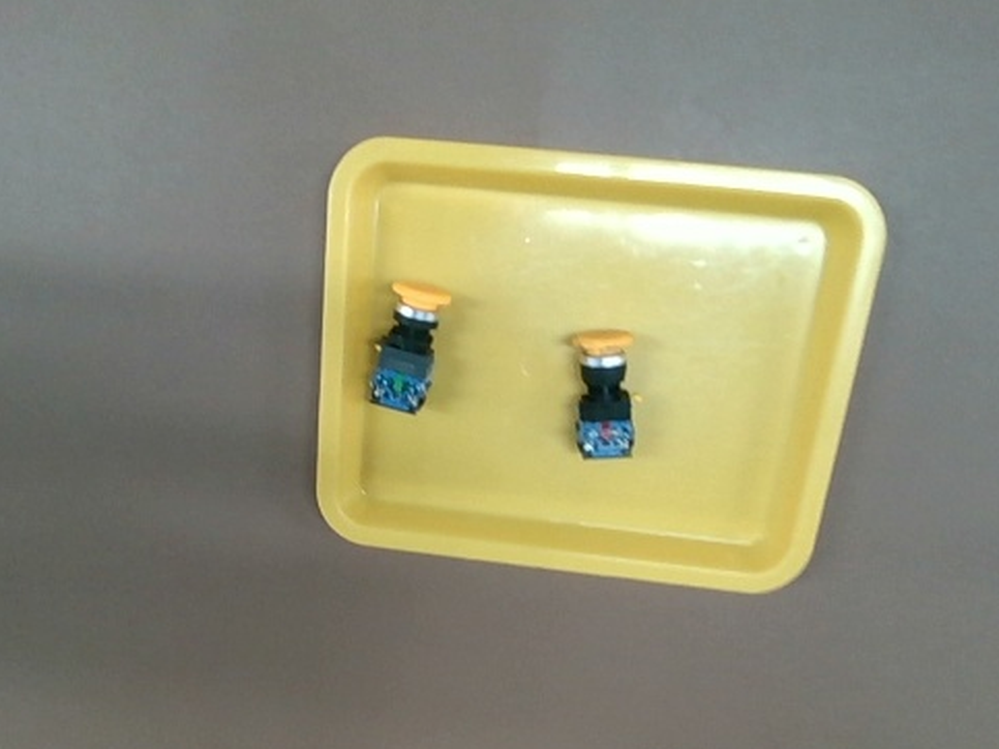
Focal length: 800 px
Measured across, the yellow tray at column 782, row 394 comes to 34 centimetres.
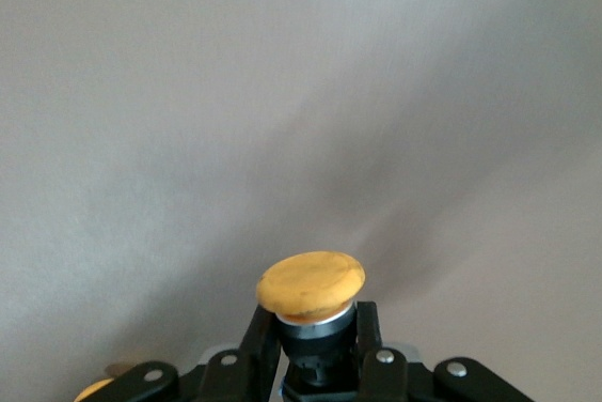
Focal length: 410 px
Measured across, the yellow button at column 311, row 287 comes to 4 centimetres.
